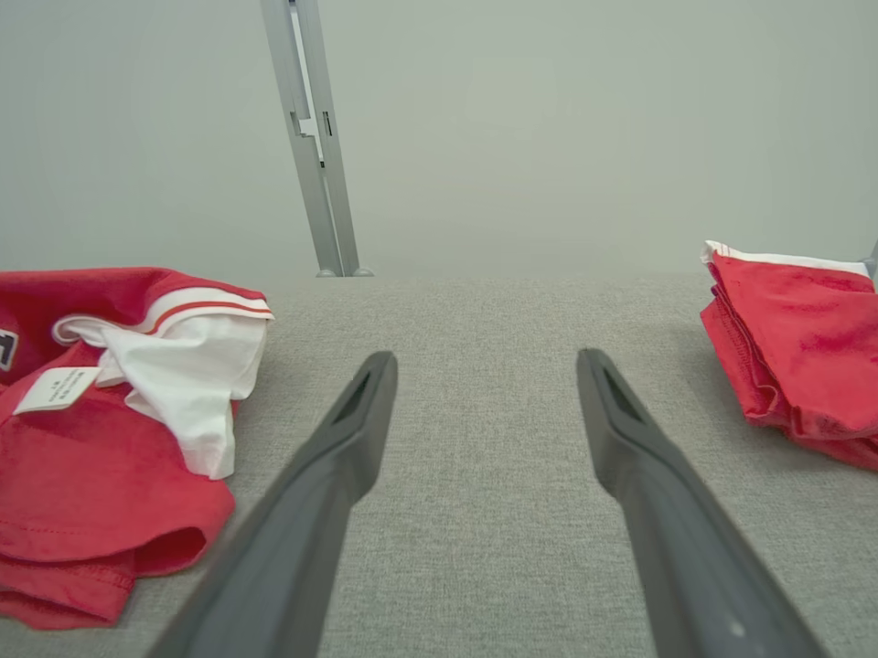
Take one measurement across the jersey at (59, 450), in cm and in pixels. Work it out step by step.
Actual size ≈ 16.5 cm
Opposite edges: (24, 623), (98, 268)
Size in the image = √((98 − 24)² + (623 − 268)²) = 363 px
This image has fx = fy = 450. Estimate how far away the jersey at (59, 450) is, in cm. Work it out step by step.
Distance = focal length × actual size ÷ size in the image = 450 × 16.5 ÷ 363 = 20.5 cm
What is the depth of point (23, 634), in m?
0.179
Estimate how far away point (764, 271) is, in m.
0.306
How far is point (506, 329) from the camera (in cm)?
36.6
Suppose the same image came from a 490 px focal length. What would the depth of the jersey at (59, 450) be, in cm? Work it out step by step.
Distance = focal length × actual size ÷ size in the image = 490 × 16.5 ÷ 363 = 22.3 cm
